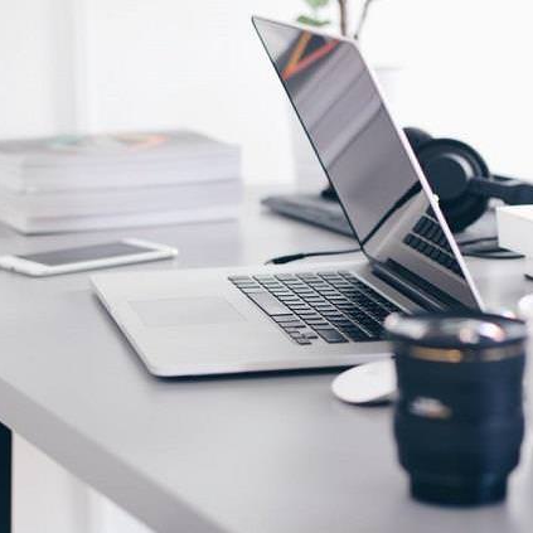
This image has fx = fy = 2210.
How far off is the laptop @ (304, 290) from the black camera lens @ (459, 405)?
Approximately 0.58 meters
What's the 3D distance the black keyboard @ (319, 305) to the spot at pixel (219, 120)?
Approximately 1.04 meters
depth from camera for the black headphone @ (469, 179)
Approximately 2.25 meters
